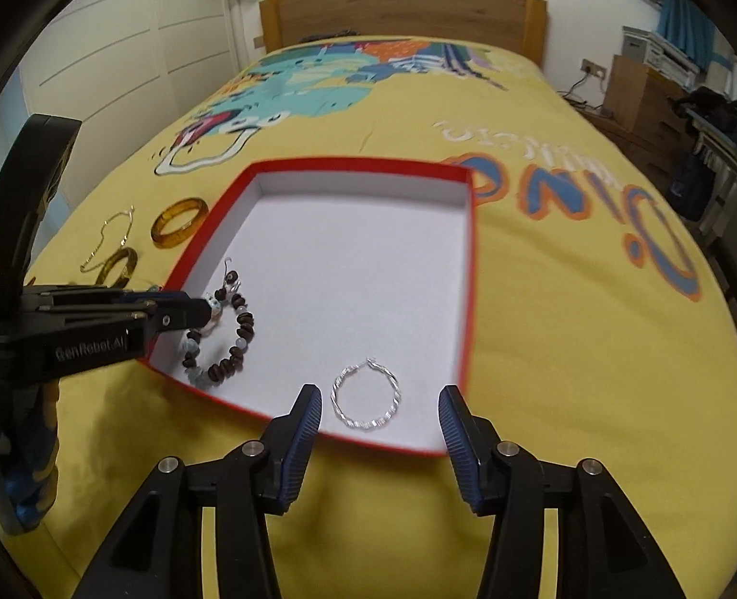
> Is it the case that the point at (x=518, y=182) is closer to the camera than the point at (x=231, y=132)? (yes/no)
Yes
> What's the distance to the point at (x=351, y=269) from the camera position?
212 millimetres
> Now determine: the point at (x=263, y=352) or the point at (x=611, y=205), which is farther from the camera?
The point at (x=611, y=205)
